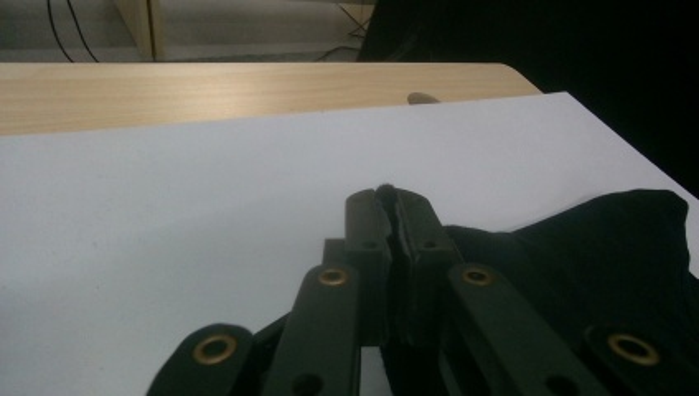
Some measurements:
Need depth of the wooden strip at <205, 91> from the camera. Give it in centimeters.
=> 29.9 centimeters or so.
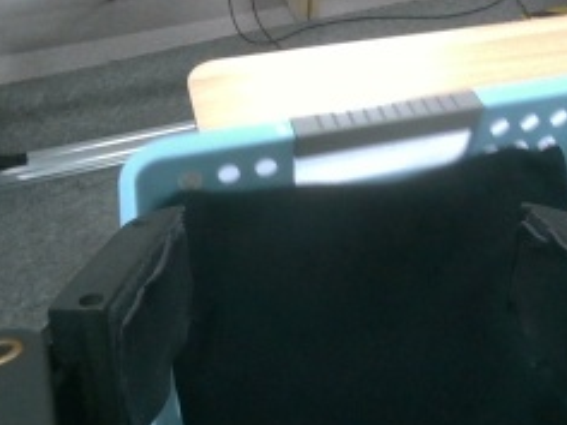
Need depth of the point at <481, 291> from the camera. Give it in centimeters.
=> 20.9 centimeters or so.
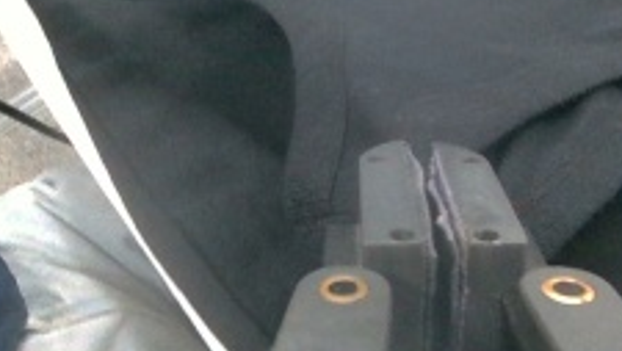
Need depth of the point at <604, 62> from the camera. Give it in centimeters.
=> 20.7 centimeters or so.
